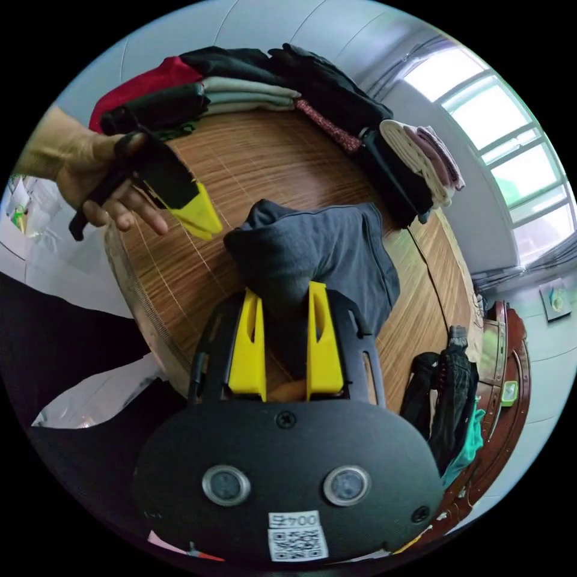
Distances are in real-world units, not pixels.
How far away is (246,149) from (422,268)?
0.708m

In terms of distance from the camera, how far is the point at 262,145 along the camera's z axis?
0.348m

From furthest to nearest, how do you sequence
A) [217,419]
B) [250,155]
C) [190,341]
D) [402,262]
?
[402,262] → [250,155] → [190,341] → [217,419]

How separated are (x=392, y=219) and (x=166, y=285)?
66.6cm

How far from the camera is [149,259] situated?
0.216 metres

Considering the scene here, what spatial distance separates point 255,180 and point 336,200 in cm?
21.7

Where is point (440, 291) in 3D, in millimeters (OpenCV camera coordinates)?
(683, -4, 580)

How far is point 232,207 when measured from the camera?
0.947 ft

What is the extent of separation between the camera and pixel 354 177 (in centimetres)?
46.0

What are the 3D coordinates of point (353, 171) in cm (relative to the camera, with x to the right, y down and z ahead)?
(21.8, -41.7, 46.8)

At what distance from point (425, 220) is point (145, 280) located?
2.425 feet

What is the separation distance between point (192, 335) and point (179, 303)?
5.3 centimetres

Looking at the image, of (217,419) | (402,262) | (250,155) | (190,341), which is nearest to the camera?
(217,419)

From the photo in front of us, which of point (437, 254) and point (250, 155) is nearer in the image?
point (250, 155)

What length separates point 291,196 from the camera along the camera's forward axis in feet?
1.133

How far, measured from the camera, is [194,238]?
0.251 metres

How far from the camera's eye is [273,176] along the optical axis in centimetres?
33.8

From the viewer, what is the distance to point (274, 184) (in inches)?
13.23

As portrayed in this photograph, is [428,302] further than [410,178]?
Yes

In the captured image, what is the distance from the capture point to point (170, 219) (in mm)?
236

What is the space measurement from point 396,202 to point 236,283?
566 millimetres

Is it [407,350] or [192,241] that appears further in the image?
[407,350]

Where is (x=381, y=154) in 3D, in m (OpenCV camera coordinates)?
(0.293, -0.443, 0.384)
